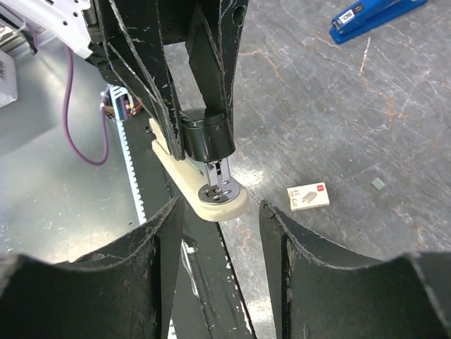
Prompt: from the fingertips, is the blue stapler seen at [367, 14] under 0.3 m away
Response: No.

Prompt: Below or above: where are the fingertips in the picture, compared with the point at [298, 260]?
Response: Above.

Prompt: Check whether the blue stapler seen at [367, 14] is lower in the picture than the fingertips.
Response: No.

